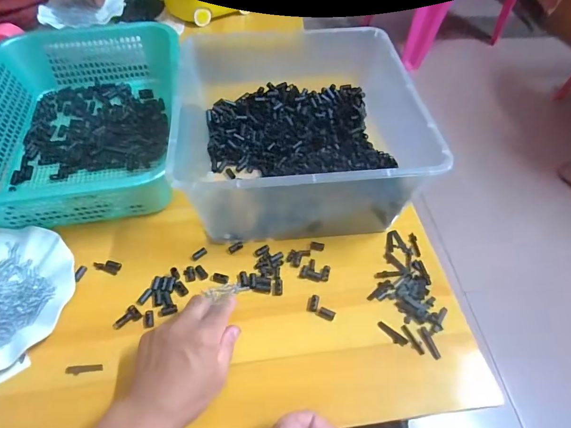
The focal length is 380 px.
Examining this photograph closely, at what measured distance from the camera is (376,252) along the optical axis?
19.48 inches

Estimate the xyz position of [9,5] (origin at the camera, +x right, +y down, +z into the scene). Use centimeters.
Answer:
(-68.1, -51.5, 91.2)

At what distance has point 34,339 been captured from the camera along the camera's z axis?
0.398m

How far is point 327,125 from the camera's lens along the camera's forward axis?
586 mm

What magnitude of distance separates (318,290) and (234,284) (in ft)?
0.333

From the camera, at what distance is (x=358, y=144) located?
566 mm

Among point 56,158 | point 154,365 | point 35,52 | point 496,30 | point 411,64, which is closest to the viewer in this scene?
point 154,365

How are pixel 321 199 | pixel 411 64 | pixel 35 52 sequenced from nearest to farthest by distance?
pixel 321 199, pixel 35 52, pixel 411 64

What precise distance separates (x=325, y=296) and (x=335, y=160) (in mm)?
191

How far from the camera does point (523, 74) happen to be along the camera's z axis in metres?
1.545

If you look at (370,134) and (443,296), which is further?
(370,134)

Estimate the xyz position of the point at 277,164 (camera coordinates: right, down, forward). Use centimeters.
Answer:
(-1.2, -7.5, 57.1)

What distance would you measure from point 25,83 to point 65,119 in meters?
0.099

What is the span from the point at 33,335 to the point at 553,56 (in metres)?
1.837

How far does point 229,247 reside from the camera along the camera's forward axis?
1.609 feet

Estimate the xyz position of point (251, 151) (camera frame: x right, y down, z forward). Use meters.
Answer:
(-0.052, -0.096, 0.580)

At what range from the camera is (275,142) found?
585mm

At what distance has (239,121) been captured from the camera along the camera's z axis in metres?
0.589

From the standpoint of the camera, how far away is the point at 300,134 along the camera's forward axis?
58.7cm

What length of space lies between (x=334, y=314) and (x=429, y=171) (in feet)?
0.619

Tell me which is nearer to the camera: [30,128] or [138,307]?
[138,307]

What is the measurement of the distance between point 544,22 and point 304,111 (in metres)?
1.925
